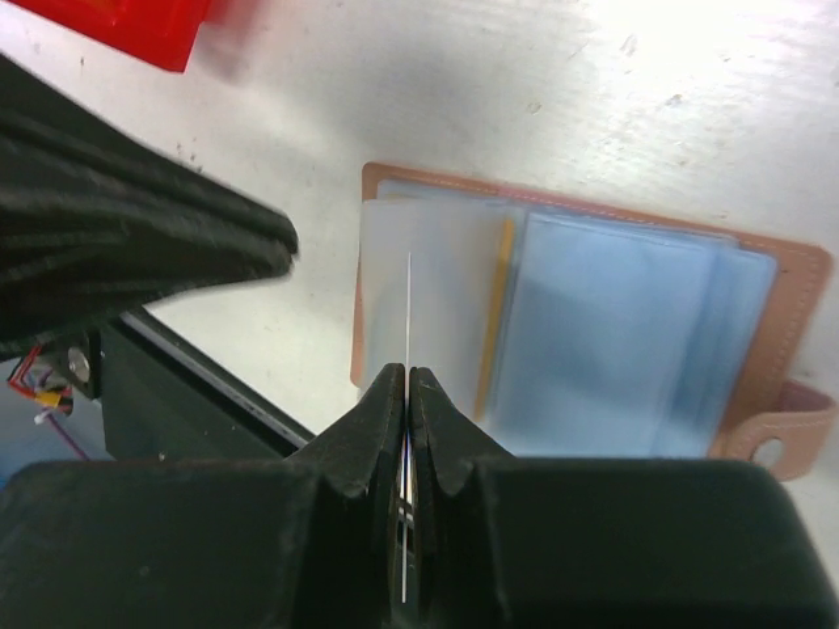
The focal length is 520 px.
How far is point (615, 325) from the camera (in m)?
0.17
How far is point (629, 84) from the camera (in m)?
0.15
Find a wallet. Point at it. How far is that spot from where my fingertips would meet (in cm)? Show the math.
Where the fingertips would meet: at (406, 377), depth ≈ 14.9 cm
Wallet: at (674, 370), depth ≈ 16.4 cm
Forward = object depth - fingertip depth = 16.4 - 14.9 = 1.5 cm
Right of the fingertips ≈ 8.5 cm
Down from the fingertips ≈ 0.0 cm
Straight-line distance = sqrt(forward^2 + right^2 + down^2) = sqrt(1.5^2 + 8.5^2 + 0.0^2) = 8.6 cm
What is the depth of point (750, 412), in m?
0.16
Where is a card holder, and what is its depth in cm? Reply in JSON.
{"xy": [770, 412], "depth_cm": 15.5}
